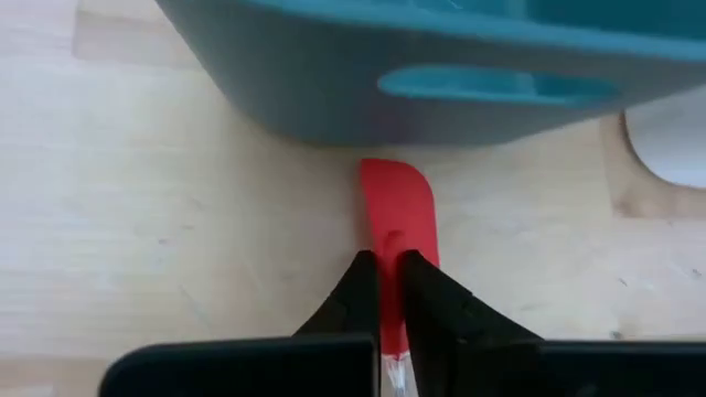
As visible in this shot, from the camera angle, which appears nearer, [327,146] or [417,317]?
[417,317]

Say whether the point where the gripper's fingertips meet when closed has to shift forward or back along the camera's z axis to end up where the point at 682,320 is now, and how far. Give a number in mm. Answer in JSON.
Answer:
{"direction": "forward", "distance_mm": 25}

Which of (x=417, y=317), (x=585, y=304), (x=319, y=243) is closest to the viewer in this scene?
(x=417, y=317)

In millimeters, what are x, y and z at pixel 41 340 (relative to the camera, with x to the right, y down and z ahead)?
(-72, 32, 81)

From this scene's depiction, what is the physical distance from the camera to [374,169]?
10.9cm

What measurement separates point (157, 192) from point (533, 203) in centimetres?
11.6

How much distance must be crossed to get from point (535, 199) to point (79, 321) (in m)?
0.136

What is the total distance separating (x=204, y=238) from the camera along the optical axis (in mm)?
93

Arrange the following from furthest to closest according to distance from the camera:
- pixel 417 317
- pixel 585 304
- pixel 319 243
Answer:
pixel 585 304
pixel 319 243
pixel 417 317

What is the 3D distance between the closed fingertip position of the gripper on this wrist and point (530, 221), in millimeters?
52

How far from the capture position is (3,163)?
84mm

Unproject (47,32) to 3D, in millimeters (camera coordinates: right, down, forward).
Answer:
(-79, -44, 91)

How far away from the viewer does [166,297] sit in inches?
3.48

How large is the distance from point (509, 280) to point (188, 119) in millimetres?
108

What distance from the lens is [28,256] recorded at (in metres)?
0.082

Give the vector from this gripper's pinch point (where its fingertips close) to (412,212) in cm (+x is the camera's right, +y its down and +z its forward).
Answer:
(0.7, -1.6, 0.1)

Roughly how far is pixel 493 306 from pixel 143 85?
121 mm

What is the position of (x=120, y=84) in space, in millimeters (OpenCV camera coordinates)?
(-62, -31, 94)

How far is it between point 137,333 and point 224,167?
0.152 feet

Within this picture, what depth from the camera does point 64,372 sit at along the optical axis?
81 millimetres

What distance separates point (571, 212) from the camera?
0.127 metres

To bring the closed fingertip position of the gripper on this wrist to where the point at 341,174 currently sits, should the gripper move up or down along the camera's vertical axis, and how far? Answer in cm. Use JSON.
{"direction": "up", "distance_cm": 2.7}

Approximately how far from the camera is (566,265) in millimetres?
123

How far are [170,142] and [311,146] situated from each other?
0.123 ft

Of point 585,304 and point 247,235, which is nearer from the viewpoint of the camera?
point 247,235

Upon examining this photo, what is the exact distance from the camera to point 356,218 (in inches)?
4.15

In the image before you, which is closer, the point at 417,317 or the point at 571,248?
the point at 417,317
